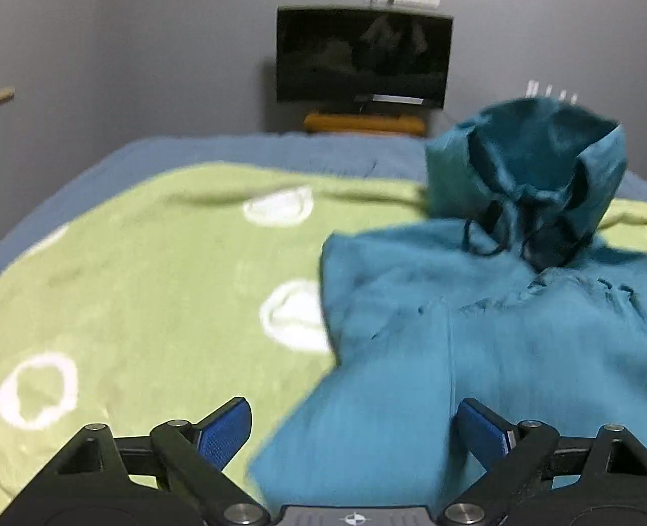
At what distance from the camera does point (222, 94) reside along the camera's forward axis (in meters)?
1.793

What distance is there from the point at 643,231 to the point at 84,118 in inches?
91.60

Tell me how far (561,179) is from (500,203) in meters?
0.097

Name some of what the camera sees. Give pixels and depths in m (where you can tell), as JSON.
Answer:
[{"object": "blue bed sheet", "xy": [250, 147], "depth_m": 0.823}, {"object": "large teal garment", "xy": [529, 344]}, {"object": "dark TV", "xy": [363, 56], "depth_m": 1.551}]

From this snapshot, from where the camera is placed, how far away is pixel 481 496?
0.059 meters

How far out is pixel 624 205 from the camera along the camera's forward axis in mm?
560

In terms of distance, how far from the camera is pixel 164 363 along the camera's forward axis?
0.306m

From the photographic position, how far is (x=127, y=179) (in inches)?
27.53

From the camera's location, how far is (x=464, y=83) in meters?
1.652

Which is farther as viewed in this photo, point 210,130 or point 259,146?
point 210,130

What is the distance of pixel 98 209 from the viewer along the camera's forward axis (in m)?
0.500

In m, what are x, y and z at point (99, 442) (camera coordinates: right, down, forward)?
(-0.060, 0.044, 0.077)

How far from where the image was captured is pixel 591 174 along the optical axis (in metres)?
0.368

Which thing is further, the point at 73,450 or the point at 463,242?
the point at 463,242

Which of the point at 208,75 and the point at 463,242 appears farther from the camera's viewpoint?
the point at 208,75

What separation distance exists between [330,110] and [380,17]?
1.721ft

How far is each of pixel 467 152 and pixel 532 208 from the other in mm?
120

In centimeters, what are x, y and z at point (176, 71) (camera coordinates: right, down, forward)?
(-79.7, -104.7, 173.7)
